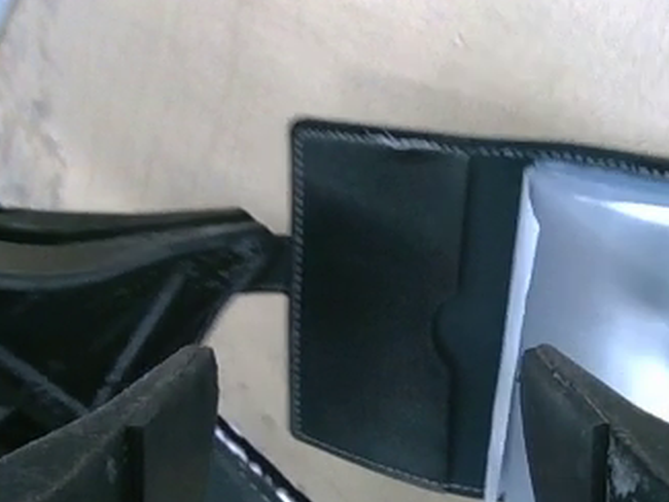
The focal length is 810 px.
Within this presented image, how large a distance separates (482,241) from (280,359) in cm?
12.9

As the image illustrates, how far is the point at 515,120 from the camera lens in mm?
210

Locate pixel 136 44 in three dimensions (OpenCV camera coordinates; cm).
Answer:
(-8.3, -8.6, 34.5)

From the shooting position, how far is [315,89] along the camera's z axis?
0.27m

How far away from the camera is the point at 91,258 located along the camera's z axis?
8.57 inches

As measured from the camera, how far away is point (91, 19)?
371 mm

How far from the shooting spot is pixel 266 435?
329 mm

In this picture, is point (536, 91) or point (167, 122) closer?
point (536, 91)

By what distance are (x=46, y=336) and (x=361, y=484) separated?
128mm

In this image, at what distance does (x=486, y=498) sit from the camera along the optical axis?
0.730 ft

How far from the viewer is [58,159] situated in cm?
42.7

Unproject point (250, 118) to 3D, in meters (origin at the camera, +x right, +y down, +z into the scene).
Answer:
(-0.030, -0.048, 0.296)

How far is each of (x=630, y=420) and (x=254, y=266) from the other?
0.17m

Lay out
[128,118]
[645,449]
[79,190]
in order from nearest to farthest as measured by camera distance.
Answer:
[645,449], [128,118], [79,190]

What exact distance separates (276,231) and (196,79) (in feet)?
0.23

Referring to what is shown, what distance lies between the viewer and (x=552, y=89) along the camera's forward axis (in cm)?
20.0

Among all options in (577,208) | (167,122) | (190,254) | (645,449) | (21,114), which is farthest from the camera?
(21,114)

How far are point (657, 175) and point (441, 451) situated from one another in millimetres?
97

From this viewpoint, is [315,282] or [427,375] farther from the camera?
[315,282]

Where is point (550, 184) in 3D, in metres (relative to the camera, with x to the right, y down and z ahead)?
(0.051, -0.016, 0.188)

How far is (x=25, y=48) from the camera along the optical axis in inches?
16.97

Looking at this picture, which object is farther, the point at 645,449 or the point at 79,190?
the point at 79,190

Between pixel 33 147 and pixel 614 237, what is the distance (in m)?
0.35
